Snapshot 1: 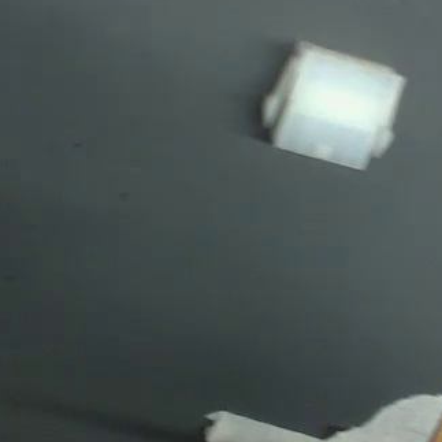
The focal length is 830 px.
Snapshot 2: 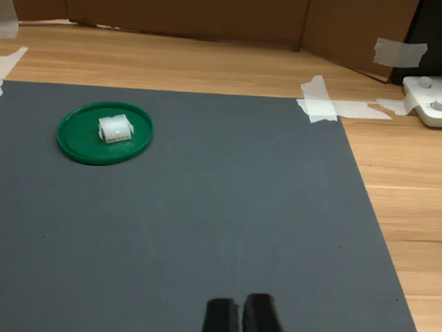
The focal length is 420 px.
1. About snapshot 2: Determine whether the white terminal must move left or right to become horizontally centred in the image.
Right
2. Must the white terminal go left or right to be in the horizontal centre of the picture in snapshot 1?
Left
